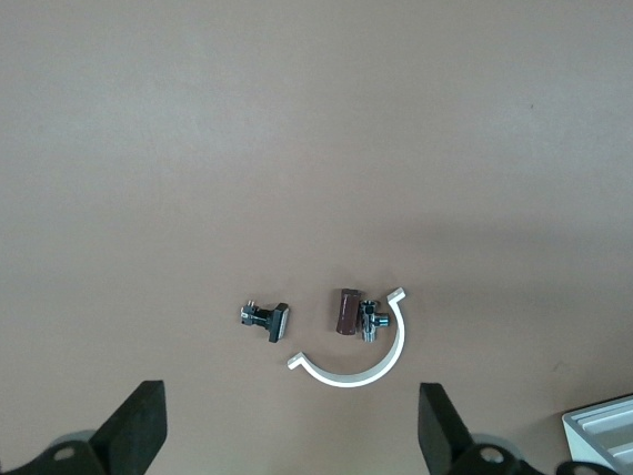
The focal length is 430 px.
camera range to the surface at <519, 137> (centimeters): 58.7
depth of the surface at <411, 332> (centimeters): 63.2
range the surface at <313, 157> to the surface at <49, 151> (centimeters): 36.5
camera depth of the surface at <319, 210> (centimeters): 60.4
